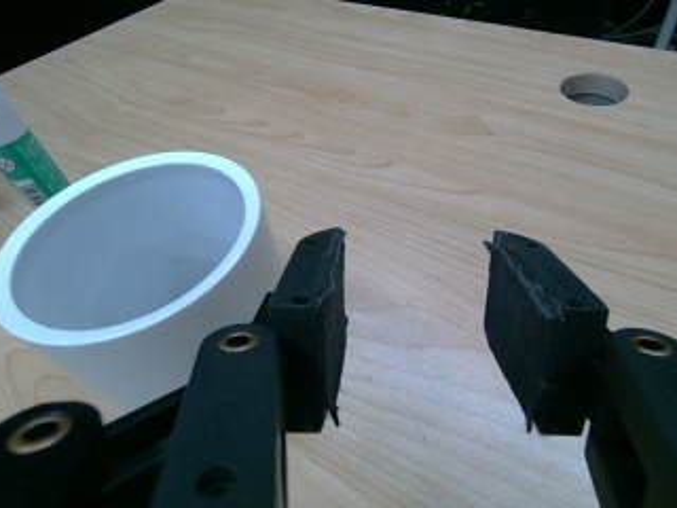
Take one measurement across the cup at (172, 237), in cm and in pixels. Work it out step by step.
Physical size ≈ 8.1 cm
Edges: (46, 355), (244, 170)
Size in the image = √((244 − 46)² + (355 − 170)²) = 271 px
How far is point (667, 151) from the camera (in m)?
0.29
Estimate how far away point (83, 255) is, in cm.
17.0
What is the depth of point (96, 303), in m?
0.18
